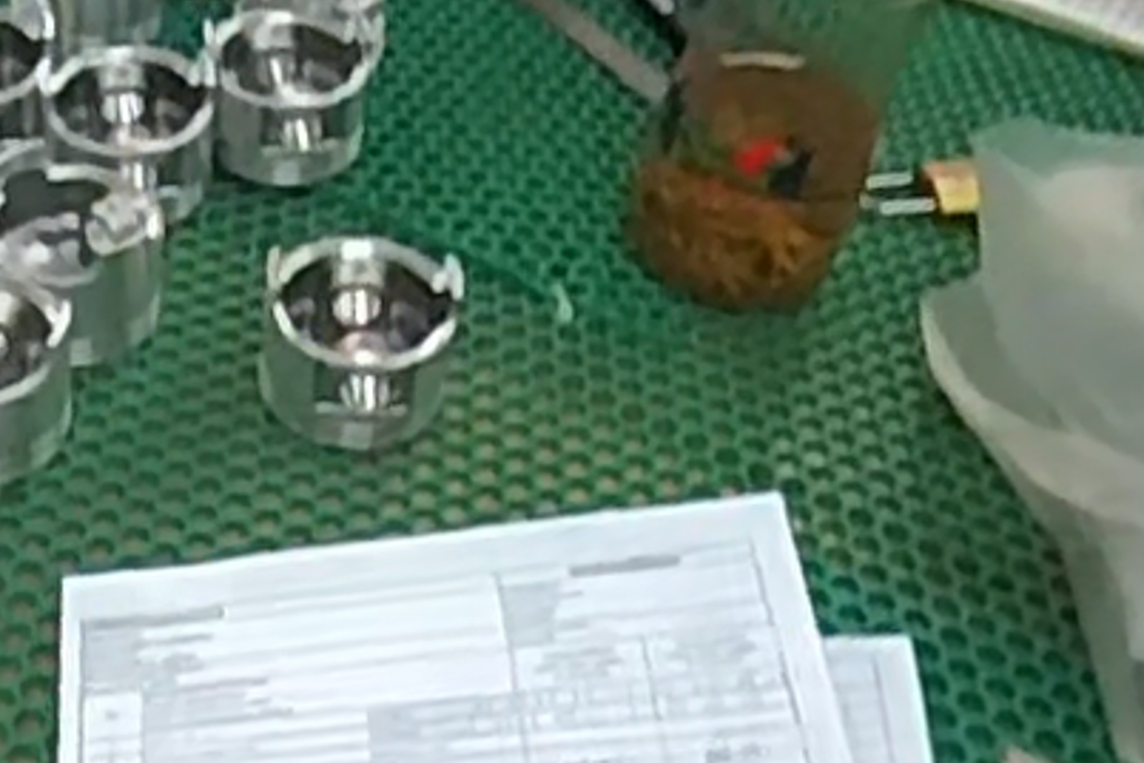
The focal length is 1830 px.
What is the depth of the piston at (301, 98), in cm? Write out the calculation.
Endpoints: (290, 9), (290, 189)
Real span ≈ 7.1 cm
Span in the image = 189 - 9 = 180 px
Depth = focal length × real span / span in the image = 1830 × 7.1 / 180 = 72.2 cm
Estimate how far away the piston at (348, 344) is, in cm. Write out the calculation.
Endpoints: (360, 235), (360, 453)
Real span ≈ 7.4 cm
Span in the image = 453 - 235 = 218 px
Depth = focal length × real span / span in the image = 1830 × 7.4 / 218 = 62.1 cm
